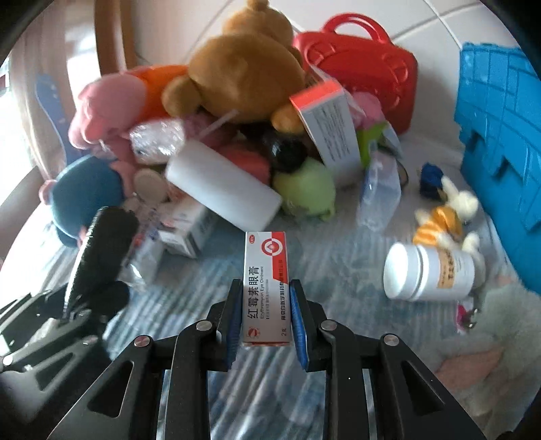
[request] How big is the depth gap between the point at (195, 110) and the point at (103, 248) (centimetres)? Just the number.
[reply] 7.1
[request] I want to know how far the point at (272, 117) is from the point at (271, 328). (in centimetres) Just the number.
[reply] 18.4
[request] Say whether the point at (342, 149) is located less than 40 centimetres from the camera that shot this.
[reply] Yes
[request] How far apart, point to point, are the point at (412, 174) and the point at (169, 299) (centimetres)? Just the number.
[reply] 36.3
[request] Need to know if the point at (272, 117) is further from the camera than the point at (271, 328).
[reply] Yes
